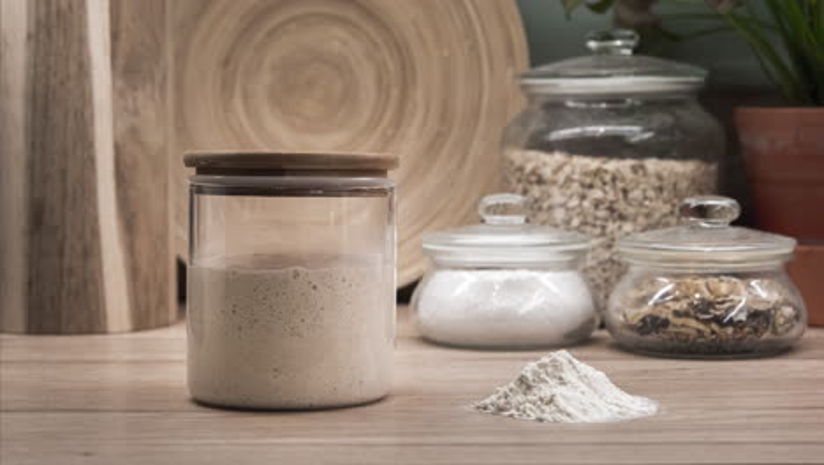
the pile of white flour at pixel [564, 395] depth value = 37.9 inches
bigger in real life the glass lid with knob at pixel [613, 71] or the pile of white flour at pixel [564, 395] = The glass lid with knob
the wooden jar lid at pixel [286, 161] tip-to-tip length = 4.2 inches
